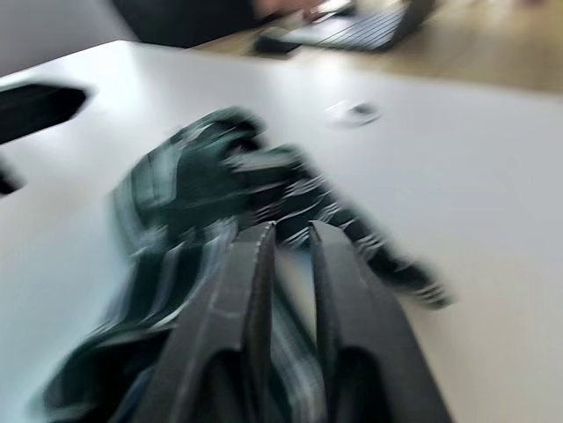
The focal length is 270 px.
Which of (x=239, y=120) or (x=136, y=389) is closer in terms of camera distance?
(x=136, y=389)

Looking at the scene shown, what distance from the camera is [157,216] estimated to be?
0.19m

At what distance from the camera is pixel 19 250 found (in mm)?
202

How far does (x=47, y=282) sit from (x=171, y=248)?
0.09 m

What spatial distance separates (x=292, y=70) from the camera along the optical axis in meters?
0.42

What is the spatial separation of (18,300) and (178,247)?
11.3 centimetres

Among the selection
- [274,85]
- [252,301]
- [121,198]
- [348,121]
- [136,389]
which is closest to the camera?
[252,301]

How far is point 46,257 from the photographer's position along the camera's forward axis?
195 mm

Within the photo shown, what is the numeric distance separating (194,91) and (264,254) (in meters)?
0.41

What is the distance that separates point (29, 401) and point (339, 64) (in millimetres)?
498

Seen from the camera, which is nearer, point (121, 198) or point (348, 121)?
point (121, 198)

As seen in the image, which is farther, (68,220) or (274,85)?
(274,85)

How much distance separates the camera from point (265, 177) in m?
0.20

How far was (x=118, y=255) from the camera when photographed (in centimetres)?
18.9

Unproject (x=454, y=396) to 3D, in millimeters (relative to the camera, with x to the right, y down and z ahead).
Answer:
(74, 75, 116)

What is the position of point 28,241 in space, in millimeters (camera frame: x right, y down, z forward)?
(-201, 13, 208)

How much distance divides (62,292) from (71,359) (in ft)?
0.26

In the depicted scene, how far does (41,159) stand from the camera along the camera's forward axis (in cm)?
29.9

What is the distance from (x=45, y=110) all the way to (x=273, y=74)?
323 millimetres

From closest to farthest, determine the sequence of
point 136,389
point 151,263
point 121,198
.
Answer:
point 136,389 → point 151,263 → point 121,198

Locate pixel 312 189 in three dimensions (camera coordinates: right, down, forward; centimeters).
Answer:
(2.1, -2.7, 19.8)

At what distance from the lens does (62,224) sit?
0.22 m

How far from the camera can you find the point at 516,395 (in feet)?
0.37
